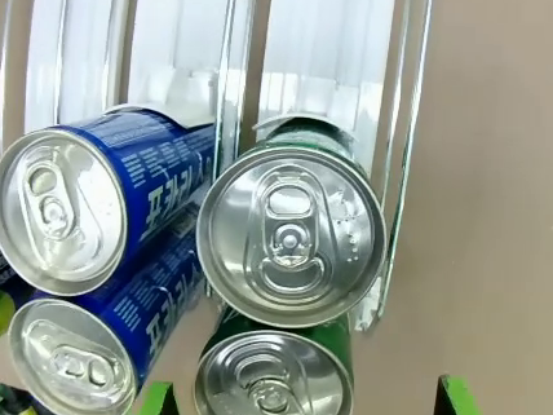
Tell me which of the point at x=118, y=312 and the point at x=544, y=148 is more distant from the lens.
the point at x=544, y=148
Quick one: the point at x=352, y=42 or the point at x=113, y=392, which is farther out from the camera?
the point at x=352, y=42
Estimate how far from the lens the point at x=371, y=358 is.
11.4 inches
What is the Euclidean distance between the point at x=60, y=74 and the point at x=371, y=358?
10.4 inches
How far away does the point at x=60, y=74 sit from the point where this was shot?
10.1 inches
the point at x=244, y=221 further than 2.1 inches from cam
yes
